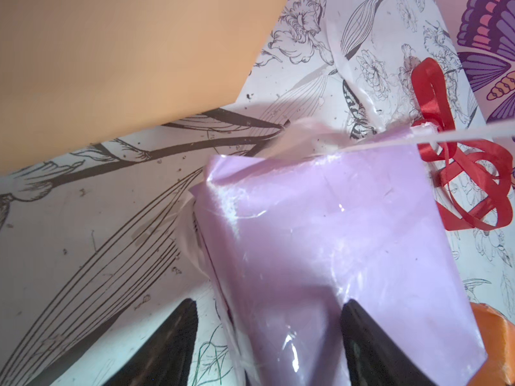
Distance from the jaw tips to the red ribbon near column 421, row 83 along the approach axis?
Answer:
That'd be 272 mm.
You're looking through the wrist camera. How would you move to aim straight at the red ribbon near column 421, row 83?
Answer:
You'd go 214 mm to the right and 76 mm up.
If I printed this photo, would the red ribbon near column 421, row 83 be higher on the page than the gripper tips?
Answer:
Yes.
